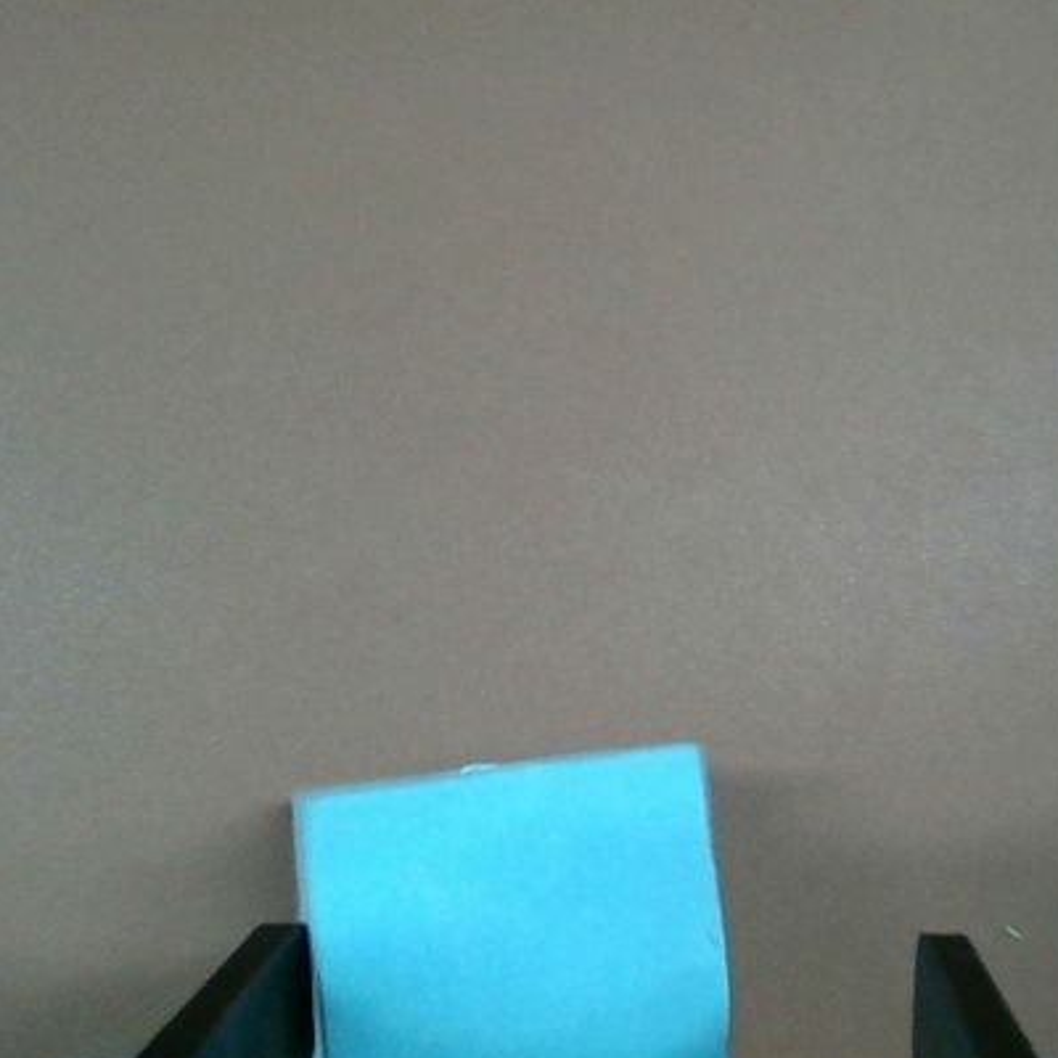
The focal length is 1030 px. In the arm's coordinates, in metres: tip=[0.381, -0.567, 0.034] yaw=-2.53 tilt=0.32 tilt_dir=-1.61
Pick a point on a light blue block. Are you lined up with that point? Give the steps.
Light blue block: pixel (517, 921)
Where the gripper would land: (615, 983)
Error right in the picture ≈ -0.017 m
Error up in the picture ≈ 0.013 m
Picture right, in the arm's axes = (cos(yaw), sin(yaw)) = (cos(-2.53), sin(-2.53)) = (-0.819, -0.574)
Picture up, in the arm's axes = (-sin(yaw), cos(yaw)) = (0.574, -0.819)
Move = error right * picture right + error up * picture up = -0.017 * (-0.819, -0.574) + 0.013 * (0.574, -0.819) = (0.021, -0.001) m
Goal = tip + move = (0.381, -0.567) + (0.021, -0.001) = (0.402, -0.568) m
Distance to move = sqrt(0.021^2 + (-0.001)^2) = 0.021 m
Lined up (within 0.02 m)? 0.021 >= 0.02, so no
